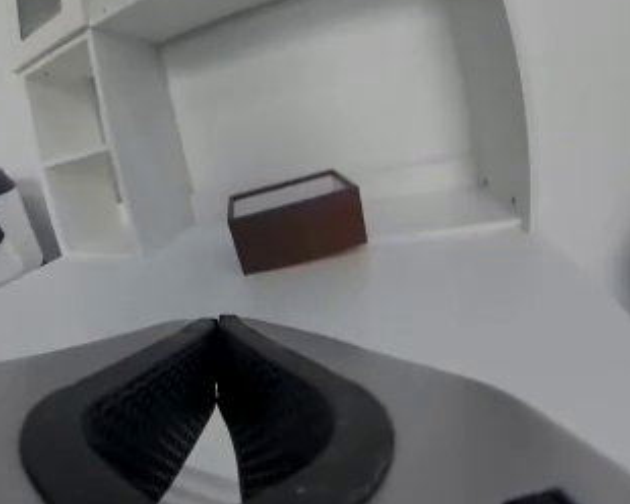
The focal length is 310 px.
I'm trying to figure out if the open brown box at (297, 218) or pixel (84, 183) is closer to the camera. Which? the open brown box at (297, 218)
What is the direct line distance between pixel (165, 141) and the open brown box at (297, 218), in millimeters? 420 millimeters
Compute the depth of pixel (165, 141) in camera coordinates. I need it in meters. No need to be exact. 0.62 meters
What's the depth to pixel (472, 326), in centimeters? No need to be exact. 33 centimeters
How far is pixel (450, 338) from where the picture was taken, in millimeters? 319 millimeters
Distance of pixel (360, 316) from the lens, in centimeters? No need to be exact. 37 centimeters
